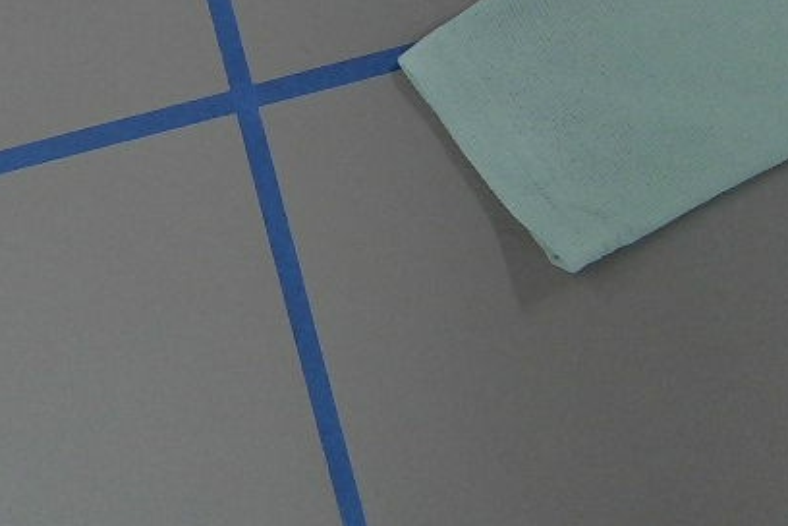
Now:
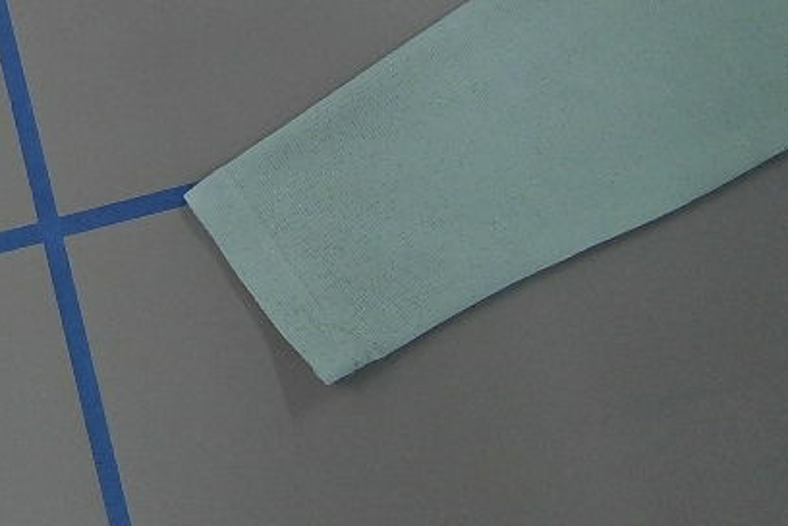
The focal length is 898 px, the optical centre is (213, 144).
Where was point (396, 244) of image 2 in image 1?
[648, 114]
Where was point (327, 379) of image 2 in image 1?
[570, 267]
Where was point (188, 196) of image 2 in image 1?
[402, 59]
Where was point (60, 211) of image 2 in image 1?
[255, 78]
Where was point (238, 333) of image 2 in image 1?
[460, 215]
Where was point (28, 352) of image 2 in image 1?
[222, 235]
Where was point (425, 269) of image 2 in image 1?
[682, 143]
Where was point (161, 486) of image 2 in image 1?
[373, 382]
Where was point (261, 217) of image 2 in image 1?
[488, 83]
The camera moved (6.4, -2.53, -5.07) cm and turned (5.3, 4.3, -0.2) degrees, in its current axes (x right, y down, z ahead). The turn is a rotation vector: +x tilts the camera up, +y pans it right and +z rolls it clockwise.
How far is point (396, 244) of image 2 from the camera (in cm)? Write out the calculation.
In image 1: (648, 114)
Lens distortion: small
Without the rotation = (648, 114) rotated by (-5.3, -4.3, 0.2) degrees = (568, 198)
Parallax in x = 568 - 396 = 172 px
Pixels from centre = 568 - 213 = 355 px
Depth = (focal length * move right - pixels from centre * move ahead) / parallax = (898 * 6.4 - 355 * (-5.07)) / 172 = (5747.2 - (-1799.85)) / 172 = 7547.05 / 172 = 43.9 cm
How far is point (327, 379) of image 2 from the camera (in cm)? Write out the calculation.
In image 1: (570, 267)
Lens distortion: small
Without the rotation = (570, 267) rotated by (-5.3, -4.3, 0.2) degrees = (499, 350)
Parallax in x = 499 - 327 = 172 px
Pixels from centre = 499 - 213 = 286 px
Depth = (focal length * move right - pixels from centre * move ahead) / parallax = (898 * 6.4 - 286 * (-5.07)) / 172 = (5747.2 - (-1450.02)) / 172 = 7197.22 / 172 = 41.8 cm
